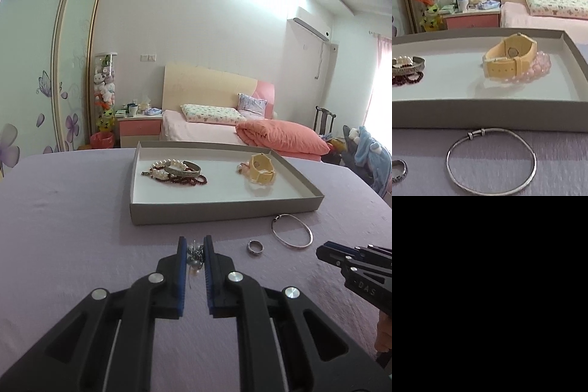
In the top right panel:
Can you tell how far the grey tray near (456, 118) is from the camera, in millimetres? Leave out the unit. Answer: 203
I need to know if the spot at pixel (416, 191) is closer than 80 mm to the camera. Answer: no
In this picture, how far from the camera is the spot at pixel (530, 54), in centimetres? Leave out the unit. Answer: 27.4
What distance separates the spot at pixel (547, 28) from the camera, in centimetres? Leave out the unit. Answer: 142.0
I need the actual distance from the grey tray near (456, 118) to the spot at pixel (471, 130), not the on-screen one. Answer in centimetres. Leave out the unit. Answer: 1.9
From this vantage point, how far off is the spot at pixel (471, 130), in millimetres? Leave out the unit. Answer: 212
